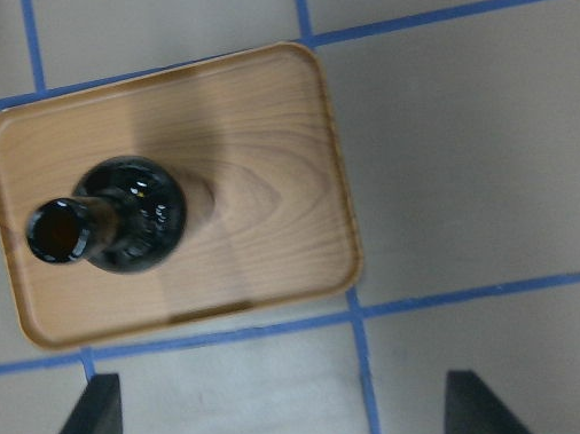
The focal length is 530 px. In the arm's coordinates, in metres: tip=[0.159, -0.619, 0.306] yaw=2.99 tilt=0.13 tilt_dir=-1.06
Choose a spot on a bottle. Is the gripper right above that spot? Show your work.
Bottle: pixel (122, 220)
Where the gripper would land: (279, 256)
Offset right in the image ≈ -0.081 m
Offset up in the image ≈ 0.044 m
Image right, in the arm's axes = (cos(yaw), sin(yaw)) = (cos(2.99), sin(2.99)) = (-0.989, 0.151)
Image up, in the arm's axes = (-sin(yaw), cos(yaw)) = (-0.151, -0.989)
Move = offset right · image right + offset up · image up = -0.081 · (-0.989, 0.151) + 0.044 · (-0.151, -0.989) = (0.073, -0.056) m
New position = tip + move = (0.159, -0.619) + (0.073, -0.056) = (0.232, -0.675) m
Length of the move = √(0.073² + (-0.056)²) = 0.092 m
Lined up (within 0.02 m)? 0.092 ≥ 0.02, so no
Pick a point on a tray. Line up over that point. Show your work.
Tray: pixel (241, 120)
Where the gripper would land: (279, 256)
Offset right in the image ≈ -0.034 m
Offset up in the image ≈ 0.121 m
Image right, in the arm's axes = (cos(yaw), sin(yaw)) = (cos(2.99), sin(2.99)) = (-0.989, 0.151)
Image up, in the arm's axes = (-sin(yaw), cos(yaw)) = (-0.151, -0.989)
Move = offset right · image right + offset up · image up = -0.034 · (-0.989, 0.151) + 0.121 · (-0.151, -0.989) = (0.015, -0.125) m
New position = tip + move = (0.159, -0.619) + (0.015, -0.125) = (0.174, -0.744) m
Length of the move = √(0.015² + (-0.125)²) = 0.126 m
Lined up before the move (within 0.02 m)? 0.126 ≥ 0.02, so no
